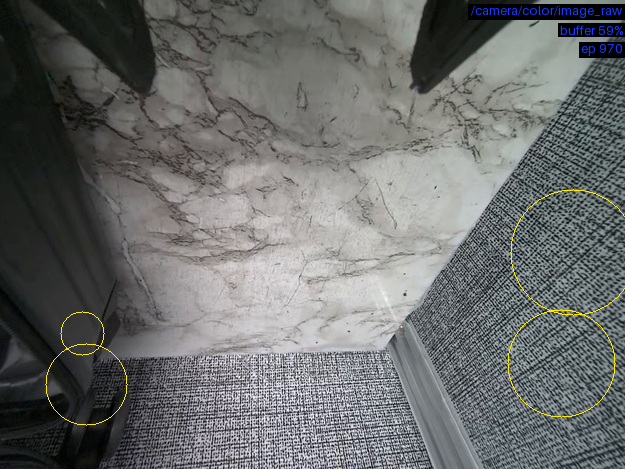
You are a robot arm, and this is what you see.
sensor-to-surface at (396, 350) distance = 450 millimeters
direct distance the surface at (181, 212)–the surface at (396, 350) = 396 millimeters
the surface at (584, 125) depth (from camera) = 233 millimeters
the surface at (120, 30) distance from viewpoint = 58 millimeters
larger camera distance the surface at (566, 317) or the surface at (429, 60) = the surface at (566, 317)
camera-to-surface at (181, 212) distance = 212 millimeters
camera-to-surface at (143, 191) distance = 195 millimeters
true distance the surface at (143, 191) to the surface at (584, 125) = 361 millimeters
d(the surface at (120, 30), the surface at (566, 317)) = 362 millimeters
